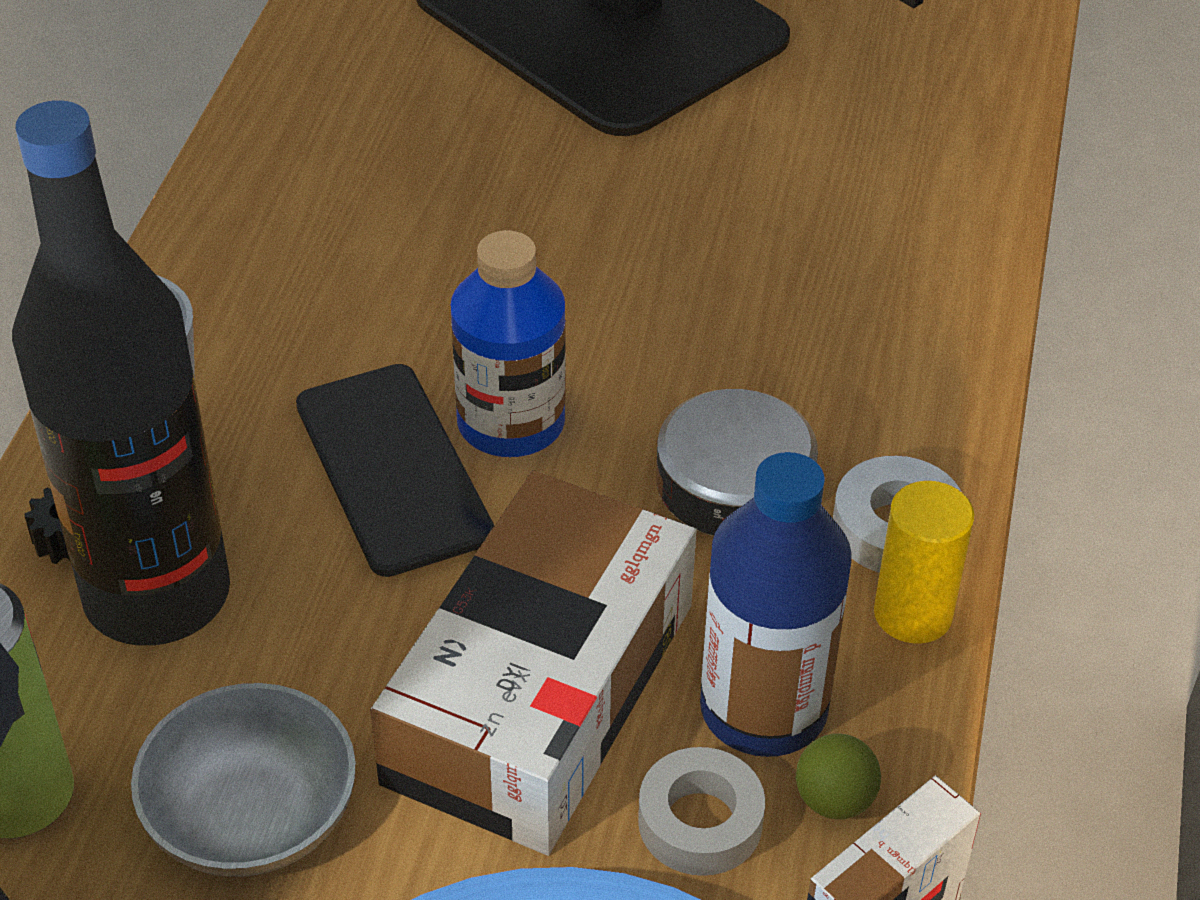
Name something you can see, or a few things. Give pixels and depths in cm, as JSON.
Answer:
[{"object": "bowl", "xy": [244, 779], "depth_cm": 100.8}, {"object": "bottle", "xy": [774, 613], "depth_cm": 94.5}]

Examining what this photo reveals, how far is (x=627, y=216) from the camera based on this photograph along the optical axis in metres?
1.297

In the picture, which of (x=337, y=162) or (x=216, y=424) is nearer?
(x=216, y=424)

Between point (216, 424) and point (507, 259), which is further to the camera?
point (216, 424)

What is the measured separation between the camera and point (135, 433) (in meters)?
0.960

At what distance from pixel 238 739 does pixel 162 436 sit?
155mm

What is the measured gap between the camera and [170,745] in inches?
39.44

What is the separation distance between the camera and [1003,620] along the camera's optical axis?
2.247m

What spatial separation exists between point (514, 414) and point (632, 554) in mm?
139

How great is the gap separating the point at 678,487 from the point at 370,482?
166mm

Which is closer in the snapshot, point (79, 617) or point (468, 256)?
point (79, 617)

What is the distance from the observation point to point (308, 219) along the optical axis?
4.238 feet

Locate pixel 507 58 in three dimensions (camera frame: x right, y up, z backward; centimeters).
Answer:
(-6.1, 25.7, -139.0)

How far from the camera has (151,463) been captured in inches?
38.48

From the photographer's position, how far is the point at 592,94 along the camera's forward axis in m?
1.363

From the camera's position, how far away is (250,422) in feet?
3.853

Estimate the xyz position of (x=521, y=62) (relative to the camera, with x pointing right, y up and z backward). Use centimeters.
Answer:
(-5.1, 25.3, -138.6)

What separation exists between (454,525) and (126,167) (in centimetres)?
176.2
